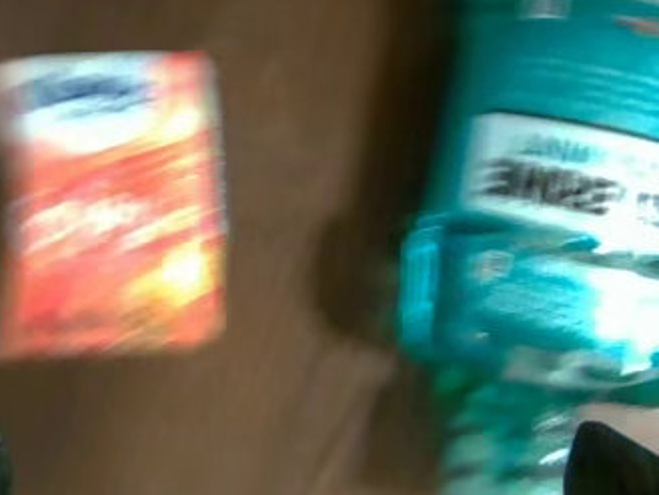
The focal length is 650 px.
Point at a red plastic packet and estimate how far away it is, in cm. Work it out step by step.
Location: (101, 117)
Endpoints: (93, 55), (108, 351)
Span in the image = √((108 - 93)² + (351 - 55)²) = 296 px
Actual span ≈ 7.7 cm
Depth = focal length × actual span / span in the image = 650 × 7.7 / 296 = 16.9 cm
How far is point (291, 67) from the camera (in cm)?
19.2
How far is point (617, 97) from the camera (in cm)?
15.0
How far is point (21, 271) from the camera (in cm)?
16.1
